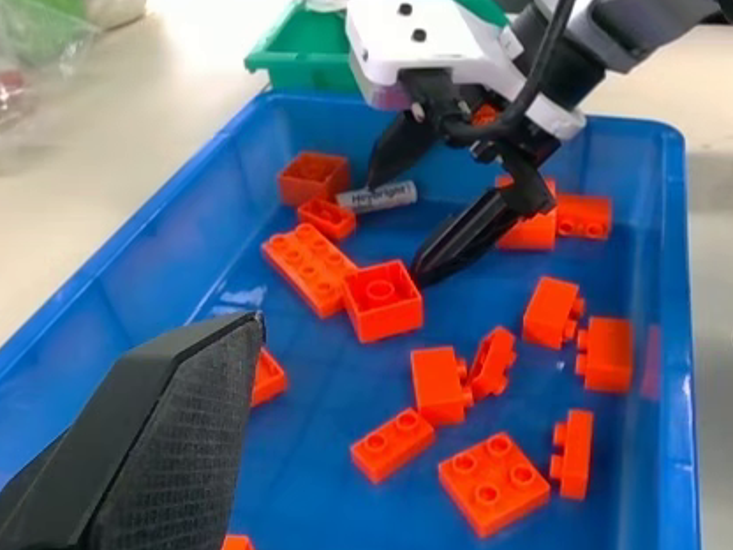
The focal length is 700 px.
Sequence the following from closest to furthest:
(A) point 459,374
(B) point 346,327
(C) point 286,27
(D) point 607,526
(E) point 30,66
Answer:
(D) point 607,526 → (A) point 459,374 → (B) point 346,327 → (C) point 286,27 → (E) point 30,66

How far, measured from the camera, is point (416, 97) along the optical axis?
277 mm

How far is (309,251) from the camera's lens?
35.8 centimetres

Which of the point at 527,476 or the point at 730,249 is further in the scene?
the point at 730,249

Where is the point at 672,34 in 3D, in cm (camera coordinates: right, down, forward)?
(12.3, -9.7, 26.8)

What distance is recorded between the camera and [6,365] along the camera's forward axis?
0.796ft

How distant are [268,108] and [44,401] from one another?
19.9 cm

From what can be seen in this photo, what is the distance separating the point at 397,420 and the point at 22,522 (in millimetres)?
212

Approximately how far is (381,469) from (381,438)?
0.040ft

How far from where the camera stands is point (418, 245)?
0.367 m

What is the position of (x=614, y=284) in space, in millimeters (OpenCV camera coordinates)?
(119, 5, 325)

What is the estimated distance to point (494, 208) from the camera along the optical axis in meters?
0.316

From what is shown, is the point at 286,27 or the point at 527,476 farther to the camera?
the point at 286,27

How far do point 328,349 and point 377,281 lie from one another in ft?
0.128

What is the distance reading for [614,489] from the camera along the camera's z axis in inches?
9.44

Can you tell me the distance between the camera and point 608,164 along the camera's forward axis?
351 millimetres

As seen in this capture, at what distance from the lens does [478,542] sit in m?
0.233

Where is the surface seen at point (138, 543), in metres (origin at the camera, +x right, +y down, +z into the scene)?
(-0.021, 0.025, 0.065)

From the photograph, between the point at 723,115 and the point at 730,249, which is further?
the point at 723,115

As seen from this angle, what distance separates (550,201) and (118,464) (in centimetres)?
27.0

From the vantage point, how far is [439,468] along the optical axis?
0.820 feet

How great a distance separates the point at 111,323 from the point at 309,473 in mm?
100

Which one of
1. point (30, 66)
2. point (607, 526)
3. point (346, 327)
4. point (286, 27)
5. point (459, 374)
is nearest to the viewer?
point (607, 526)
